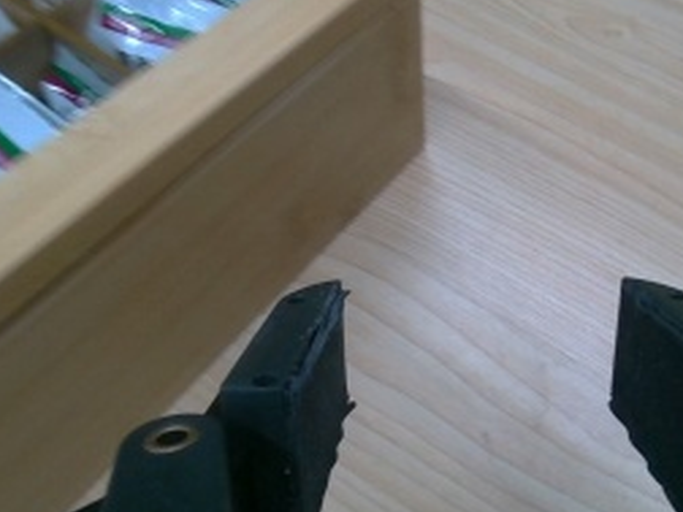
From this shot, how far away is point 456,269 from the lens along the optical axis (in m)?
0.212

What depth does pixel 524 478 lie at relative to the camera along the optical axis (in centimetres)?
17.1

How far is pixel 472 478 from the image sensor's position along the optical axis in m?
0.174

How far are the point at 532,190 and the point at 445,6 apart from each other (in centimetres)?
11.7

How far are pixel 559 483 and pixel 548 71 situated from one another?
17.9 centimetres

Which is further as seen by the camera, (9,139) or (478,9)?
(478,9)

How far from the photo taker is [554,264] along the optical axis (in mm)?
208

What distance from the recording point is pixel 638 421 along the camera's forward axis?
0.281 ft

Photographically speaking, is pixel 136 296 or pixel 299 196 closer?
pixel 136 296

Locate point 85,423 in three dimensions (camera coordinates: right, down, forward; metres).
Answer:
(-0.070, 0.047, 0.174)

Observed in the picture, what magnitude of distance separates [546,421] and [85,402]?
5.30 inches

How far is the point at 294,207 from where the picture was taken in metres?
0.196

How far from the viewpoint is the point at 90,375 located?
0.165 meters

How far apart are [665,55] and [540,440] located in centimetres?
19.0

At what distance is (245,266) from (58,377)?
6.1cm

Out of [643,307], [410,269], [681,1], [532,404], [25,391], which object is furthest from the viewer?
[681,1]

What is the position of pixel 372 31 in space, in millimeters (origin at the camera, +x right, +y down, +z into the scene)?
(10, -67, 178)

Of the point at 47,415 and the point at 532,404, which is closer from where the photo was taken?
the point at 47,415

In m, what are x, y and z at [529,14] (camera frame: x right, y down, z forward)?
(0.091, -0.117, 0.279)

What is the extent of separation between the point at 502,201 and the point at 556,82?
71 mm

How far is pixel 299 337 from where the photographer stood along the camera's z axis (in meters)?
0.083

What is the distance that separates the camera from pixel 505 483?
0.562 feet

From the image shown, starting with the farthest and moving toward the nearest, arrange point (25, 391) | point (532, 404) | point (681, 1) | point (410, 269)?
point (681, 1)
point (410, 269)
point (532, 404)
point (25, 391)
